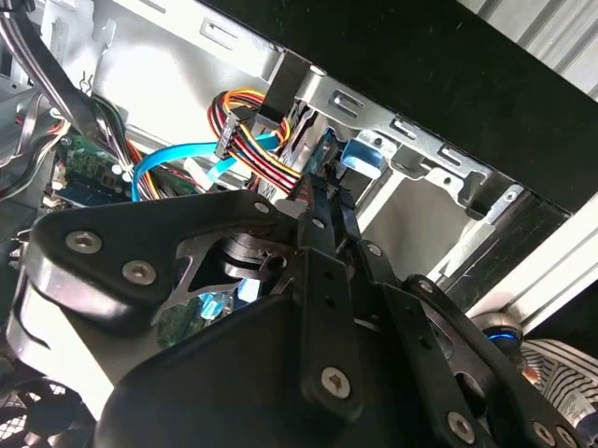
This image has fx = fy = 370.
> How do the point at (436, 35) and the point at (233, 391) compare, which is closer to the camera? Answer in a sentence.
The point at (233, 391) is nearer the lens.
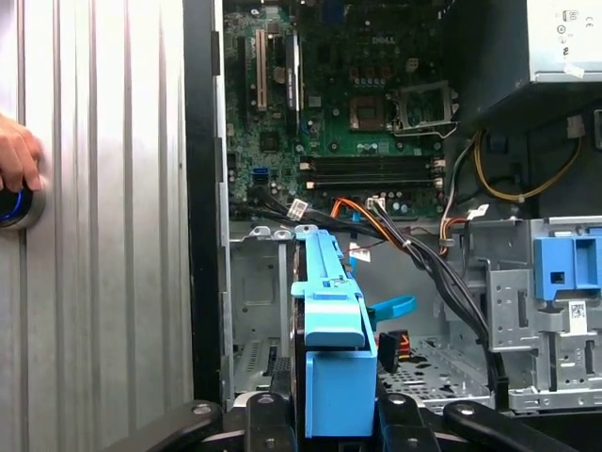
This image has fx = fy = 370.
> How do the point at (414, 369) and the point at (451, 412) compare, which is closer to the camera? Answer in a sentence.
The point at (451, 412) is nearer the lens.
